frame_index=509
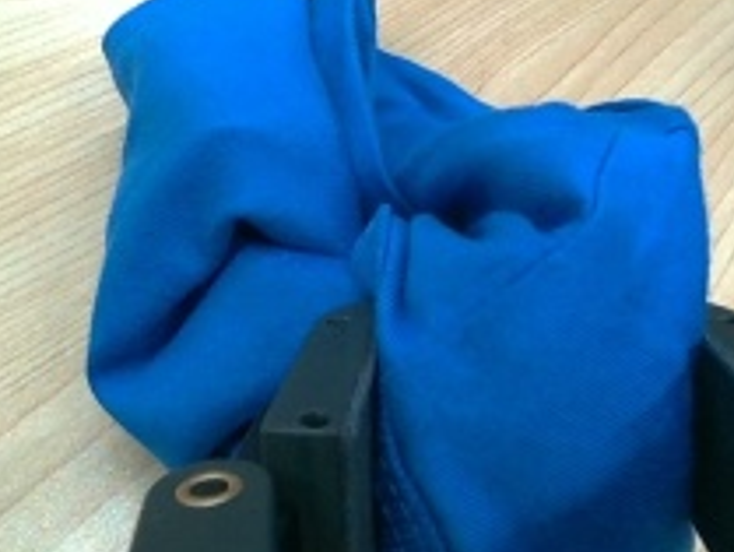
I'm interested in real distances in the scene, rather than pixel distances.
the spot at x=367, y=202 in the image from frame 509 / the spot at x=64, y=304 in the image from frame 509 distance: 3.2 inches
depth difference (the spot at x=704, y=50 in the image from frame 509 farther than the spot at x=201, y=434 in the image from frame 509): 5.3 inches
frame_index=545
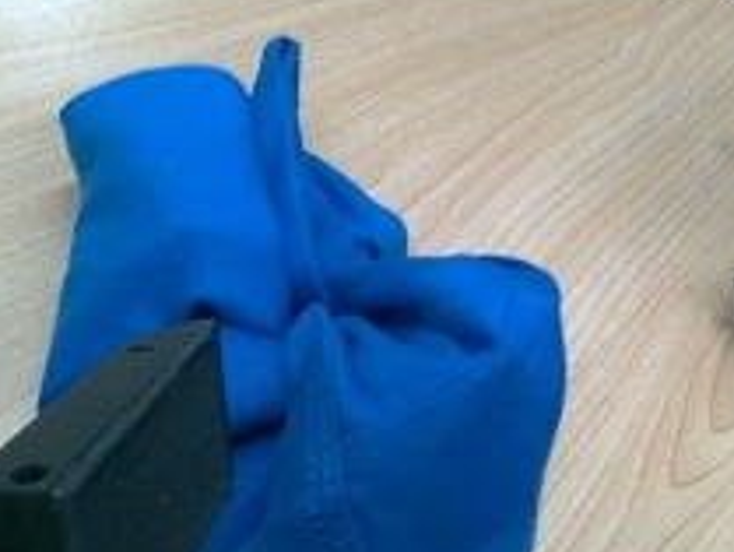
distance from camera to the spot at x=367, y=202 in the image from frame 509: 4.1 inches
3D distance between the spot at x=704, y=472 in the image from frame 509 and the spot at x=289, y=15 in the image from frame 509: 4.1 inches
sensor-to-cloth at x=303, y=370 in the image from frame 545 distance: 5.1 inches
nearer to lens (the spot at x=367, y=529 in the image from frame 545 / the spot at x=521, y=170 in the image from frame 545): The spot at x=367, y=529 in the image from frame 545
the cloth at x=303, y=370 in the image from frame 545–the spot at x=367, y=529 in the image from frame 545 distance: 1.1 inches
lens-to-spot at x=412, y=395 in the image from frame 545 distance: 4.6 inches
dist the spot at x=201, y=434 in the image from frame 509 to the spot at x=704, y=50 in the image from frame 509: 8.1 inches
